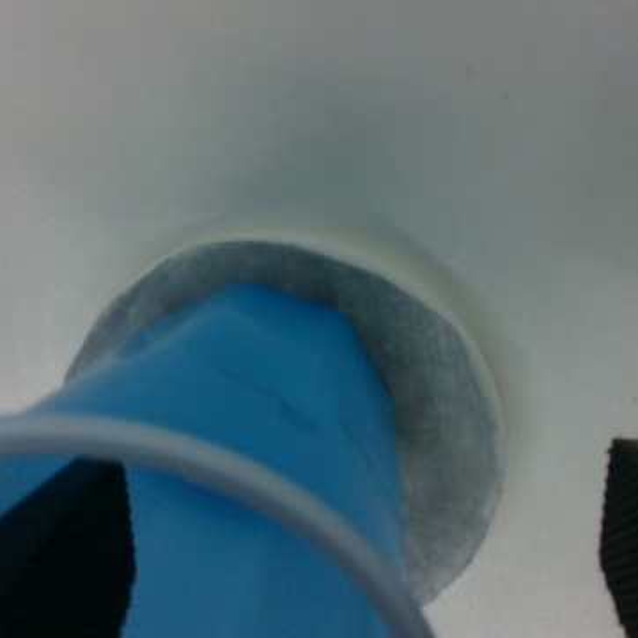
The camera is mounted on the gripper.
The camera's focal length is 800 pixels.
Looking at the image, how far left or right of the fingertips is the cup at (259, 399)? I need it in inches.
left by 0.8 in
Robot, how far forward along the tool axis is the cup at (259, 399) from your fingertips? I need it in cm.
2.6 cm
